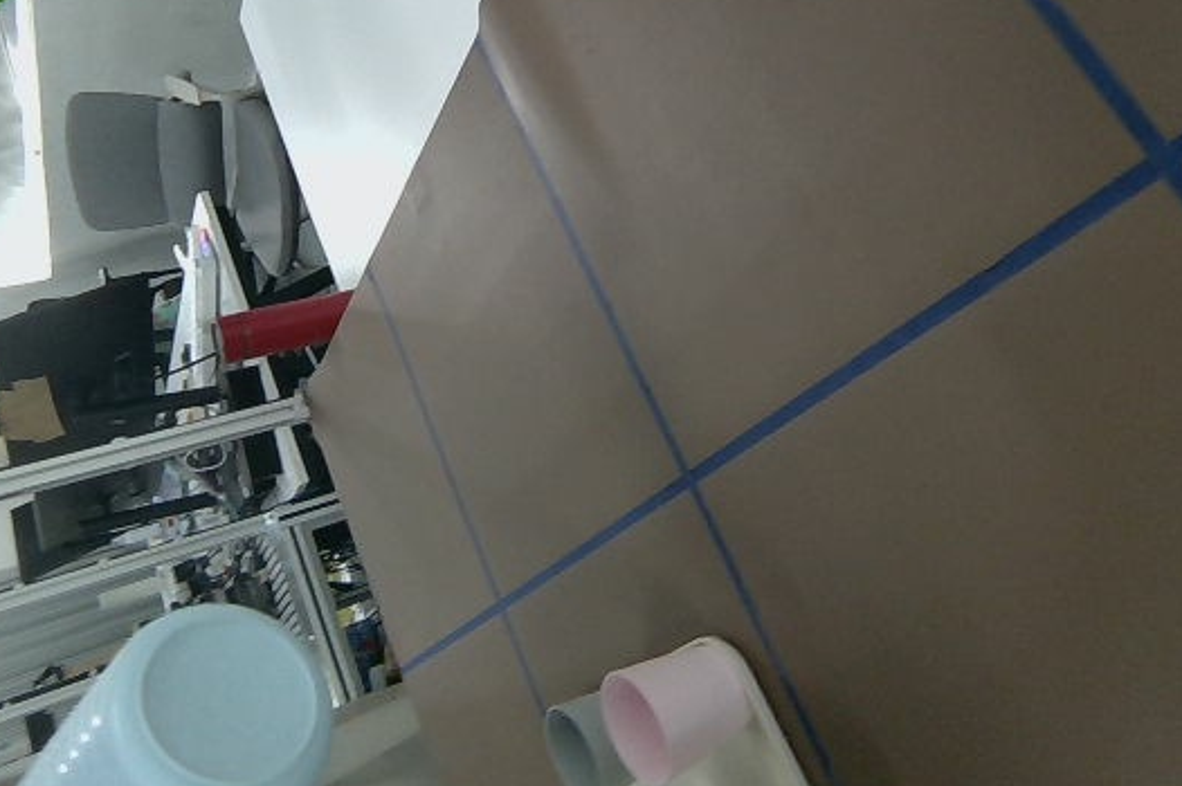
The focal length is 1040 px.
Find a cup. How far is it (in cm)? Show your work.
Location: (677, 704)
Endpoints: (612, 738), (745, 689)
Apparent size = sqrt((745 - 612)**2 + (738 - 689)**2) = 142 px
True size ~ 9.7 cm
Depth = focal length * true size / apparent size = 1040 * 9.7 / 142 = 71.0 cm
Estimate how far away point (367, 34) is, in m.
1.321
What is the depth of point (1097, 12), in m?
0.422
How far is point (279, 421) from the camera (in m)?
1.458
